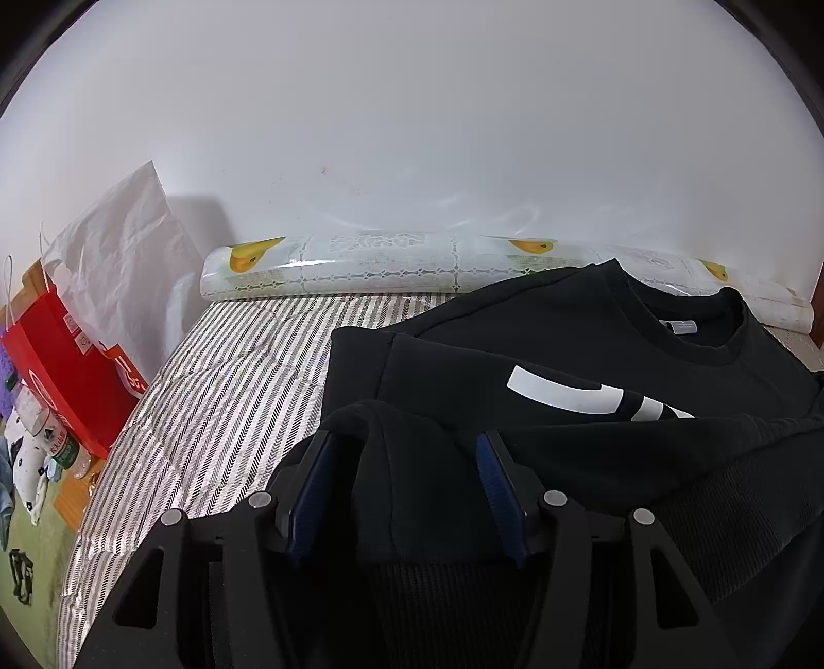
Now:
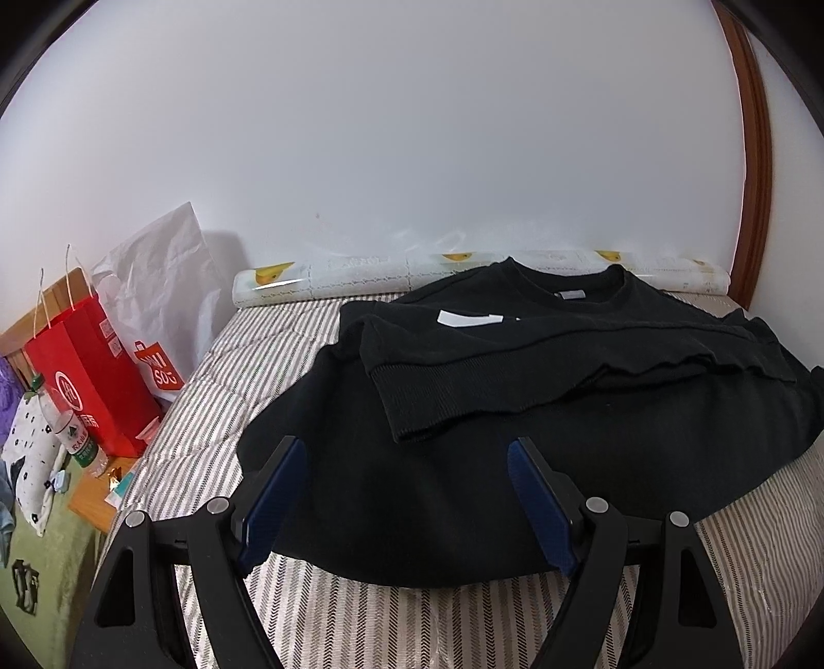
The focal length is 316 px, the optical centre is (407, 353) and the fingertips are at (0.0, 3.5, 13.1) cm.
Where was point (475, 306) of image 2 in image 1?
[559, 331]
